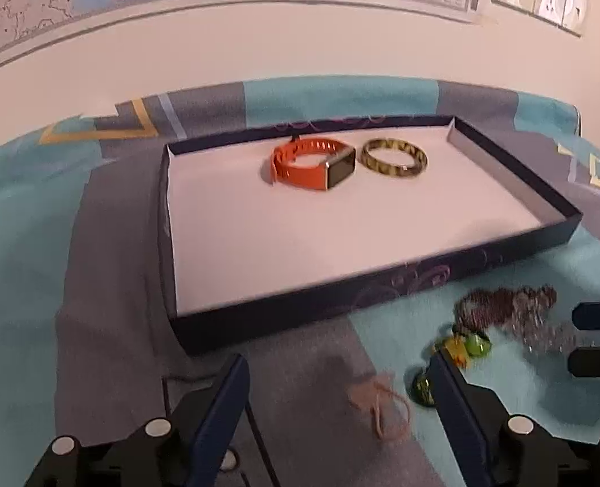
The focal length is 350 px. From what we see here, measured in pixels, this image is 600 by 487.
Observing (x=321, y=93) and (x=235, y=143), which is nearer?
(x=235, y=143)

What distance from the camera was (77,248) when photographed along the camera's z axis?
0.220 m

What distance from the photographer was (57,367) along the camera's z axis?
5.91 inches

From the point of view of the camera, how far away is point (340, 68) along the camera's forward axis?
384mm

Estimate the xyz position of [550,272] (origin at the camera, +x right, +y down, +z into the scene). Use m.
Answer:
(0.181, 0.018, 0.207)

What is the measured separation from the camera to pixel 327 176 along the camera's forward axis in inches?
10.17

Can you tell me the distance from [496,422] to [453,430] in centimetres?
1.5

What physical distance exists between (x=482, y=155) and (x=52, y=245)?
1.307 feet

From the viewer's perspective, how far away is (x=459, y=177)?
297mm

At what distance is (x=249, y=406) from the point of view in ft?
0.472

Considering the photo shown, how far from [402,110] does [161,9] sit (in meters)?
0.316

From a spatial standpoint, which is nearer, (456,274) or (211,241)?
(456,274)

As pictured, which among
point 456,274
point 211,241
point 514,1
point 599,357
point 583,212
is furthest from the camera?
point 514,1

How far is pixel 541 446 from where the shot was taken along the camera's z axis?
0.055m

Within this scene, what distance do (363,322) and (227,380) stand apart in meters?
0.100

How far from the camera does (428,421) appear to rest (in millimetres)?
137

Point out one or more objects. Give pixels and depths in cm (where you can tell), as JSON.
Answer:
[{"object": "orange watch", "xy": [311, 162]}, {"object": "shallow dark blue tray", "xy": [375, 295], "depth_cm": 17.8}, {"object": "mottled yellow bangle", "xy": [393, 159]}, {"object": "thin pink band", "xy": [384, 406]}]

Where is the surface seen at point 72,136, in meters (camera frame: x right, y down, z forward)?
(-0.252, -0.120, 0.314)
